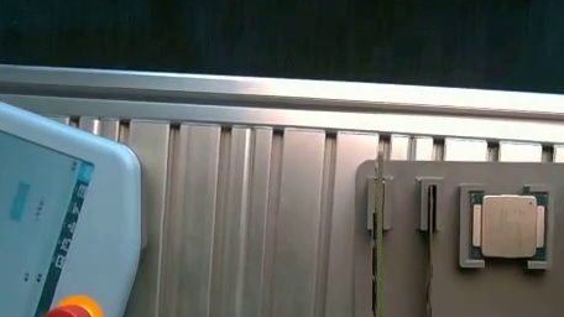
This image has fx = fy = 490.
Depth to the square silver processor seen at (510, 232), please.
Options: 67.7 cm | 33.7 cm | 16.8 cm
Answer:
33.7 cm
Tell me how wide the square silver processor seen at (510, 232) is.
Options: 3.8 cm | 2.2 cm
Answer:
3.8 cm
